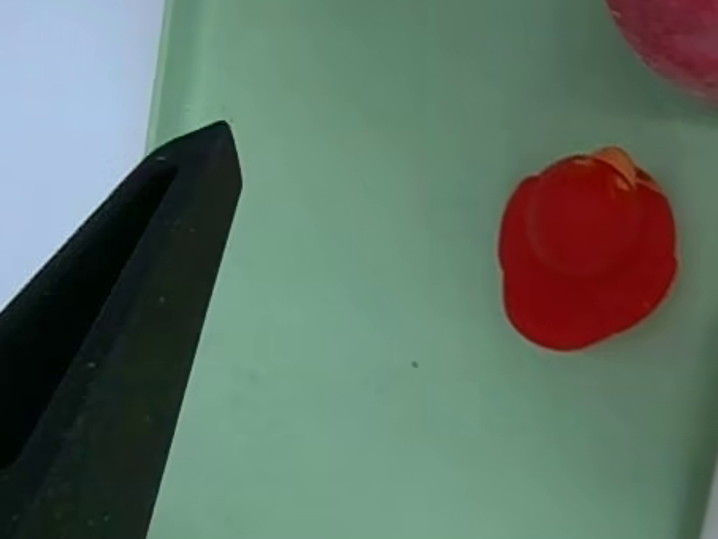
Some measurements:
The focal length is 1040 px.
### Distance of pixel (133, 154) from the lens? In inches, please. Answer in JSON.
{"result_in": 13.5}

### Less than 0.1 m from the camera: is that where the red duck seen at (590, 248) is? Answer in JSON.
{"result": false}

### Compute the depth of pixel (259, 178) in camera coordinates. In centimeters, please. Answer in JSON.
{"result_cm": 32.2}

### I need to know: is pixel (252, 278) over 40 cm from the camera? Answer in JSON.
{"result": false}

